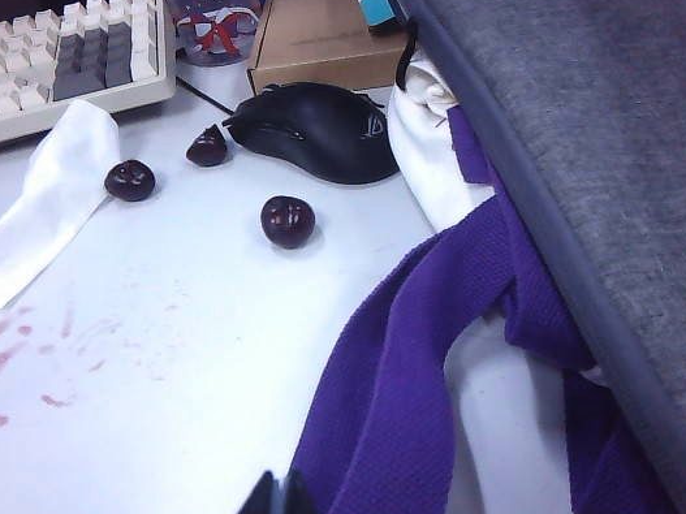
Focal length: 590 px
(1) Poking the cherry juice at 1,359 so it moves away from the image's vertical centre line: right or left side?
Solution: right
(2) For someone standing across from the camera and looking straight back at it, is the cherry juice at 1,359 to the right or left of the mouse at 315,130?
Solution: right
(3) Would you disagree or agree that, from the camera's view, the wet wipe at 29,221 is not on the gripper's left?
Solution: disagree
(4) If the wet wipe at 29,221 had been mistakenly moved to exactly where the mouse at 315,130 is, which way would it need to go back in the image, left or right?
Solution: left
